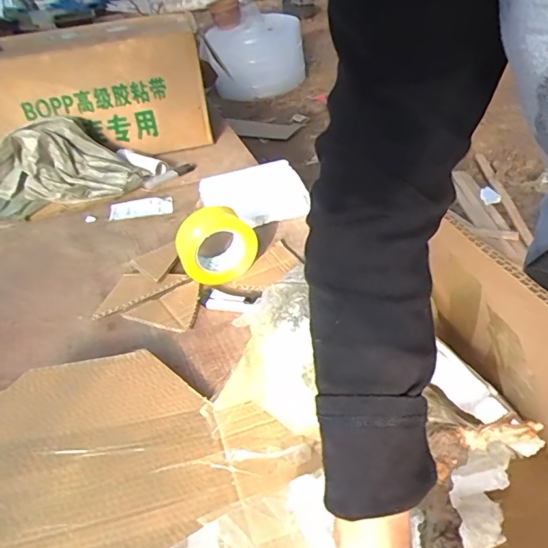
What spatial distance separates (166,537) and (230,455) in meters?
0.106

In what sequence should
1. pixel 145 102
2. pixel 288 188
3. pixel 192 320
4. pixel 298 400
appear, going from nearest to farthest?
pixel 298 400, pixel 192 320, pixel 288 188, pixel 145 102

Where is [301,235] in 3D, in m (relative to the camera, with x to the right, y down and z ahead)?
(0.050, -0.070, 0.909)

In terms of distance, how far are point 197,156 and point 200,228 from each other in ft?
1.861

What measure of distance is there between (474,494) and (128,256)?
717 millimetres

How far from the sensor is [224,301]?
0.777 meters

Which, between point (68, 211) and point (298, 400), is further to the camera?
point (68, 211)

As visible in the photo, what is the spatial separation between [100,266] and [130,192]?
28.2 centimetres

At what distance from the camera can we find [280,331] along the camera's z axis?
48.2 centimetres

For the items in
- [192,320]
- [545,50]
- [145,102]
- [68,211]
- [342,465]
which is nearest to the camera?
[545,50]

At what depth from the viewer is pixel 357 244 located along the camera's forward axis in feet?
0.926

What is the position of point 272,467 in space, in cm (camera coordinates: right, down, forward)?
(-0.2, 21.5, 54.6)

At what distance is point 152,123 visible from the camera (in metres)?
1.284

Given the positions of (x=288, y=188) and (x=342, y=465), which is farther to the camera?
(x=288, y=188)

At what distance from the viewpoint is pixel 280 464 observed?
54.8cm

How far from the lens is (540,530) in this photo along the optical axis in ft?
1.549

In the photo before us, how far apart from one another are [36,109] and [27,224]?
1.293ft

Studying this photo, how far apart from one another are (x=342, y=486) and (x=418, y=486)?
1.75 inches

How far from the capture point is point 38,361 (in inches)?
29.38

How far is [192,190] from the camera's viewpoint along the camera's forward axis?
44.51 inches

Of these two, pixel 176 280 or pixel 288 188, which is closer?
pixel 176 280

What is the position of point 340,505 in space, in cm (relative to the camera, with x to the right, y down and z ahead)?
(3.6, 12.7, 27.1)

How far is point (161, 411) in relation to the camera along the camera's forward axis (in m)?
0.606
